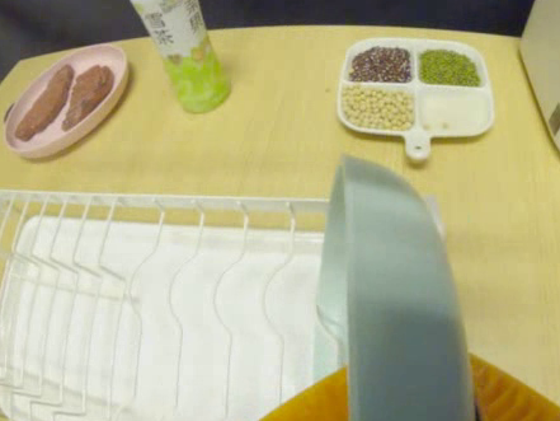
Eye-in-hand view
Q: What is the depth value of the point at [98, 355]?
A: 32.6 centimetres
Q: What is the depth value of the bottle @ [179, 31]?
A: 35.1 centimetres
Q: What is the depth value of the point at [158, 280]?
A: 35.1 centimetres
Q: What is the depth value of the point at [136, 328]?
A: 33.2 centimetres
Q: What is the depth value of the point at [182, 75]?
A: 40.5 centimetres
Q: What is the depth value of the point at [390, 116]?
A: 38.4 centimetres
